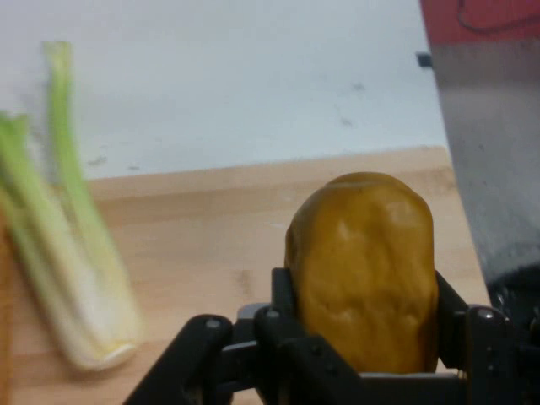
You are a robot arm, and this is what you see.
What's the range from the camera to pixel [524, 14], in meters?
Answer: 1.084 meters
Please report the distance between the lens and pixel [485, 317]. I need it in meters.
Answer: 0.127 meters
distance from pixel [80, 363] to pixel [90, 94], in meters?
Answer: 0.236 meters
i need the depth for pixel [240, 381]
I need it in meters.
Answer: 0.132 meters
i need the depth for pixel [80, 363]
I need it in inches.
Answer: 13.9 inches
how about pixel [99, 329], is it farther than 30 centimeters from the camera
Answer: yes
